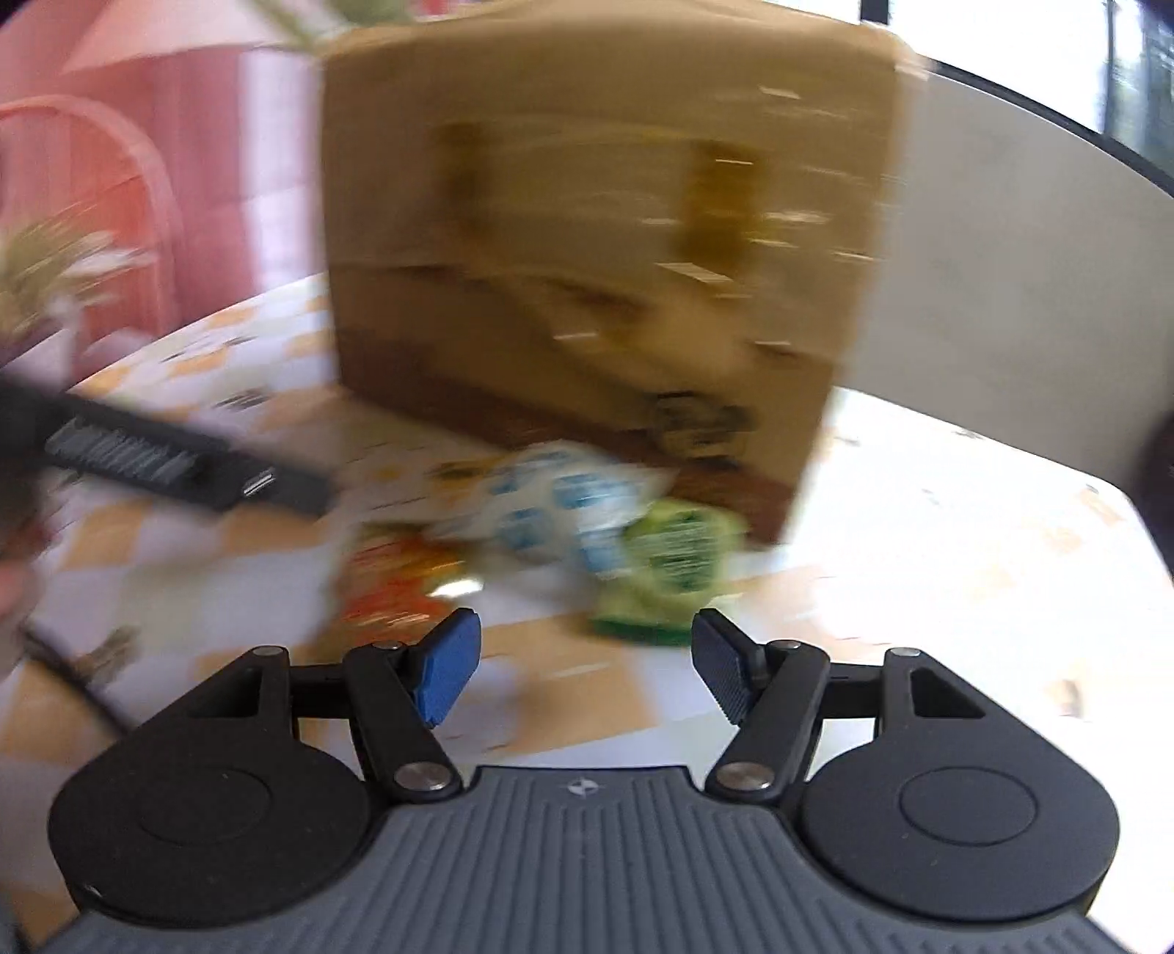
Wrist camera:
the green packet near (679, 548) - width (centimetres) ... 3.9
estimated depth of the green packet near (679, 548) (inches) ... 7.9
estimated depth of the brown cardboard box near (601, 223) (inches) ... 7.6
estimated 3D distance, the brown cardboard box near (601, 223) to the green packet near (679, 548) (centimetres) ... 12.7
